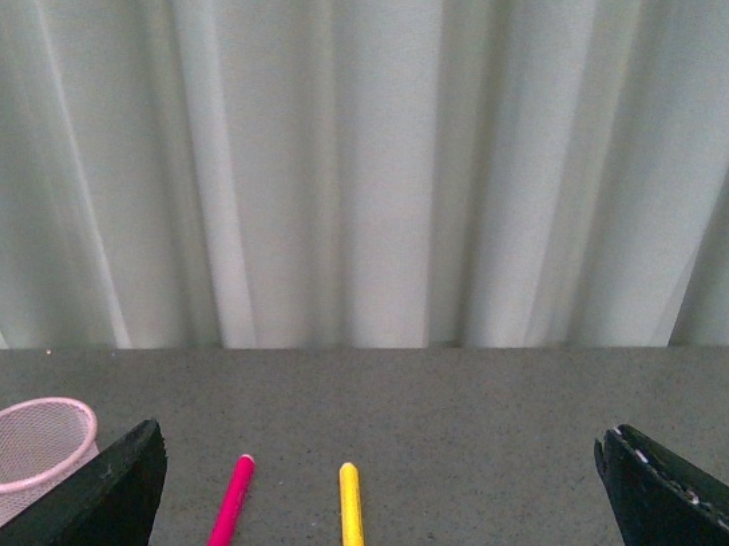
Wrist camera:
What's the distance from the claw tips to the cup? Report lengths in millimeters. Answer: ~370 millimetres
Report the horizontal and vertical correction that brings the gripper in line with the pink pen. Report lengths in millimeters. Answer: 89 millimetres to the left, then 271 millimetres down
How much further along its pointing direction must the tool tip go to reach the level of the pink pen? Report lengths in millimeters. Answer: ~196 millimetres
